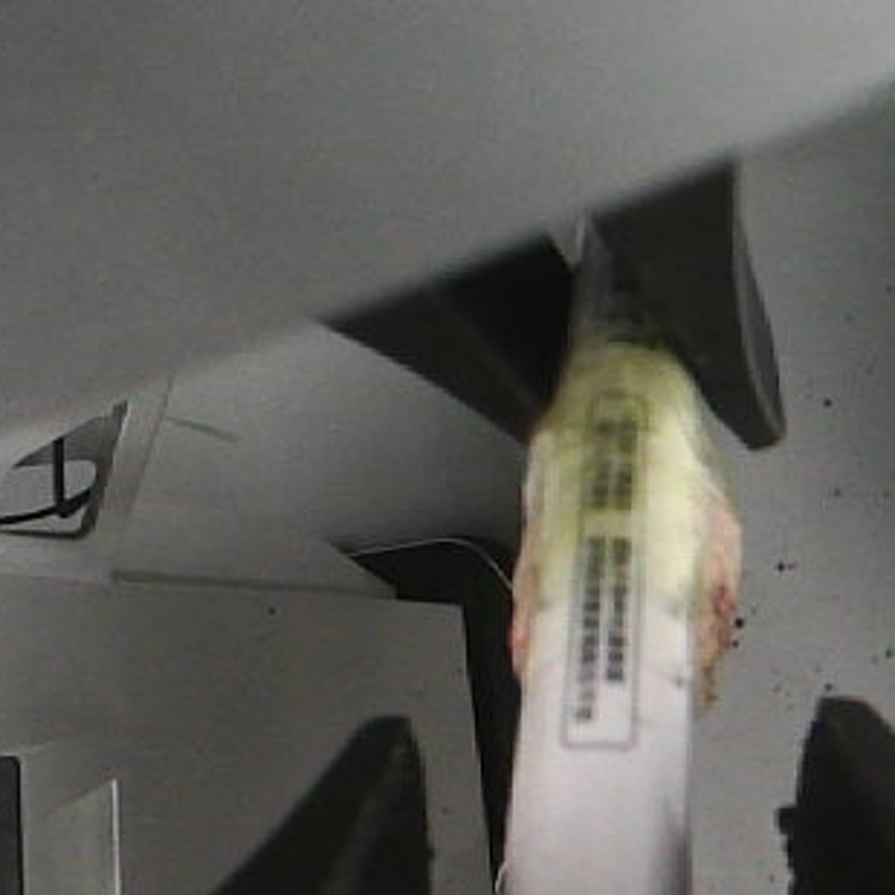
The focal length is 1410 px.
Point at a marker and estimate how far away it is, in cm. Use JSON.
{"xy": [603, 635], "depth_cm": 12.3}
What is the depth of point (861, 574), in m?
1.11
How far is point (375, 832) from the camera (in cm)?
9.2
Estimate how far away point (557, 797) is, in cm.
11.2
